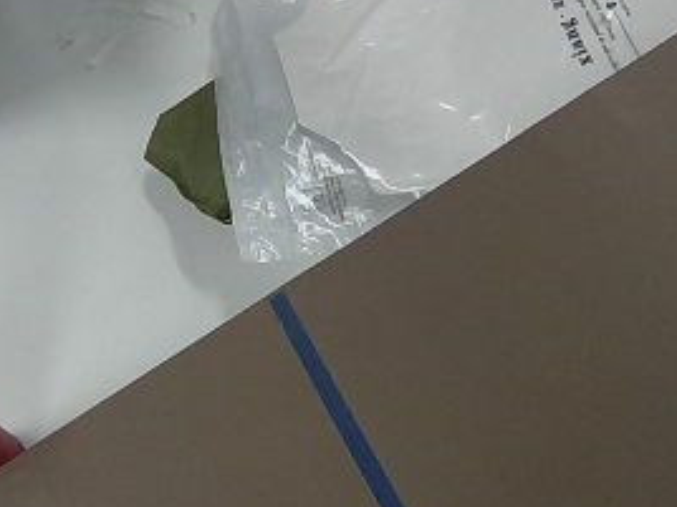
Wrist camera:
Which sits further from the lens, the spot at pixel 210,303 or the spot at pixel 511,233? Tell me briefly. The spot at pixel 210,303.
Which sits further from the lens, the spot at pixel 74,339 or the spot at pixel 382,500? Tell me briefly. The spot at pixel 74,339.
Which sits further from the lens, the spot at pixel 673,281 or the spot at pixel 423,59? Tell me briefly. The spot at pixel 423,59.
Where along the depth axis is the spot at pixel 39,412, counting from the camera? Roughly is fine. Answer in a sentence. The depth is 31 inches.
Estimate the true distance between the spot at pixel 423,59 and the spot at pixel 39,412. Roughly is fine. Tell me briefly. Straight line: 14 inches.
